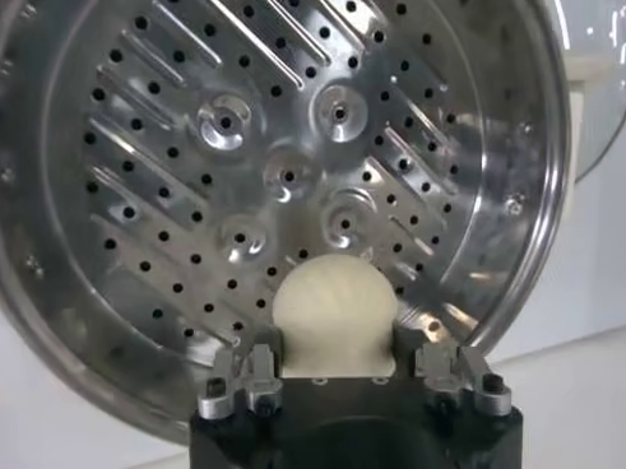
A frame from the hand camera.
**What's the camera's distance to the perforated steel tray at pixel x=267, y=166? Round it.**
Somewhere near 27cm.

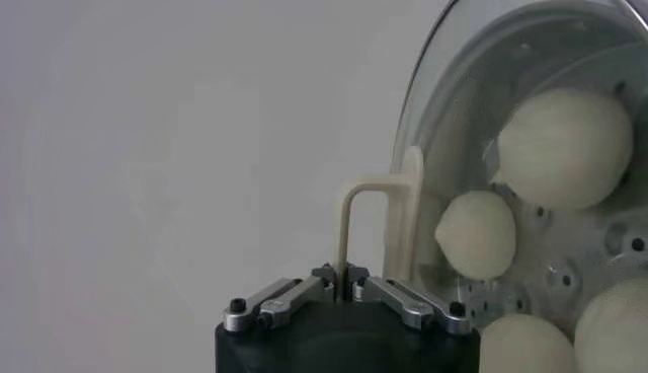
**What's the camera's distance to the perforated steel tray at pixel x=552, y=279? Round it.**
Somewhere near 22cm.

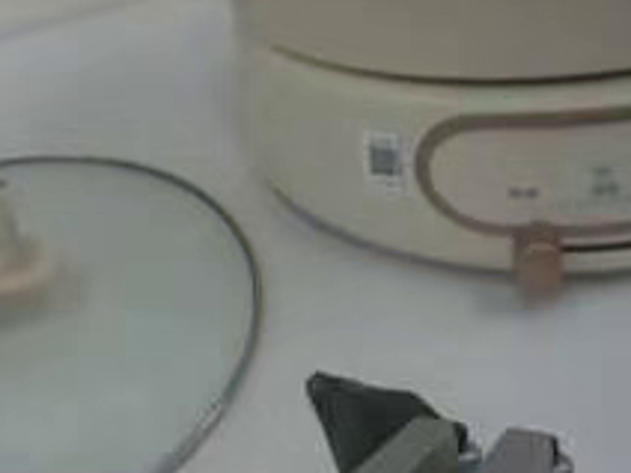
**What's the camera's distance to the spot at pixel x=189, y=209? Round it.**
Somewhere near 48cm.

